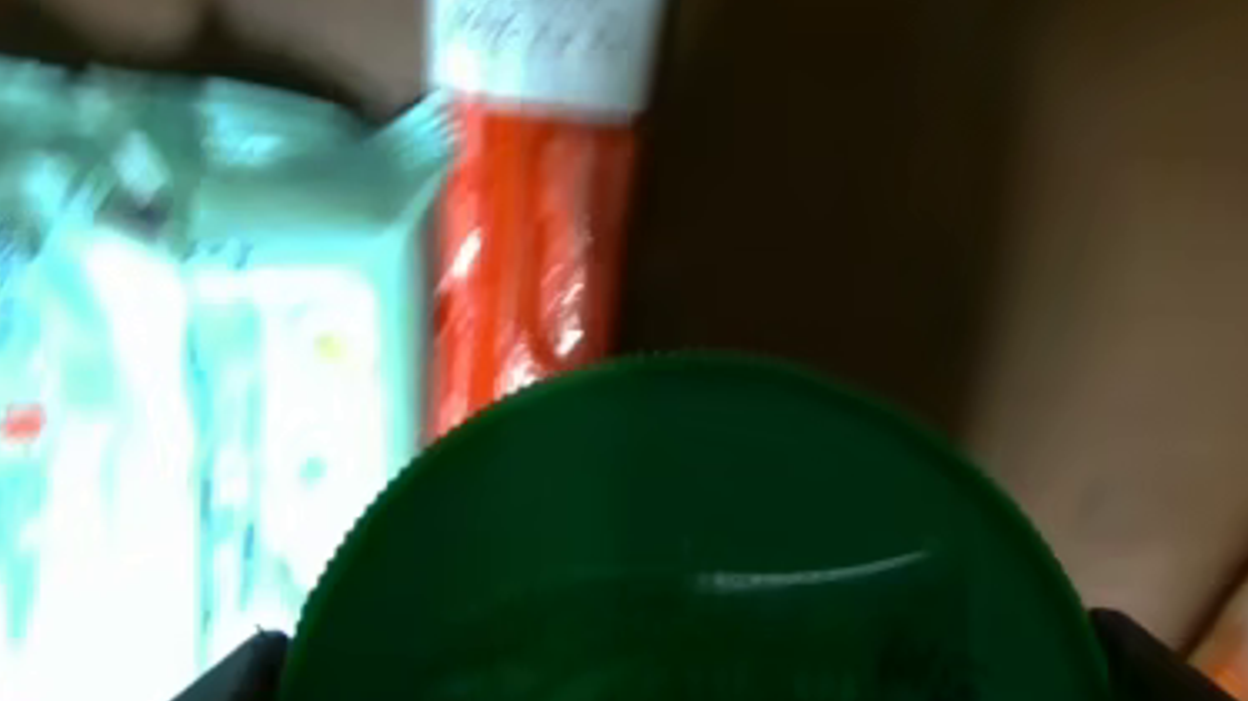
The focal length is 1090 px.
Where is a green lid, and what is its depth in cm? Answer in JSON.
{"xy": [699, 695], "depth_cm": 7.6}
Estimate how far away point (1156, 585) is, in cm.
17.3
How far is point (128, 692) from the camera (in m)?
0.162
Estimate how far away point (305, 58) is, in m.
0.152
